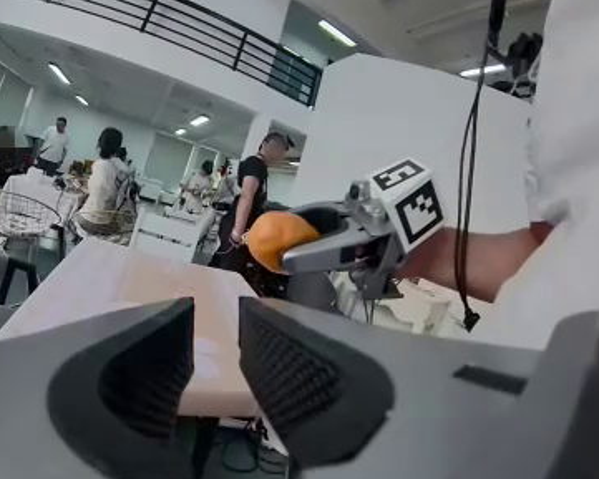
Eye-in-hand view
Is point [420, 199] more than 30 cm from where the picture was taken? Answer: No.
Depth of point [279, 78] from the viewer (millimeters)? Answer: Maybe 3711 mm.
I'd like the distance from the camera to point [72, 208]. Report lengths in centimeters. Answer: 139.9 cm or so.
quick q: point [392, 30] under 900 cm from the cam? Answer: Yes.
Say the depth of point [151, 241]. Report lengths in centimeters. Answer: 120.6 cm.
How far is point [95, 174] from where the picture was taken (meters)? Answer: 1.302 m, roughly.
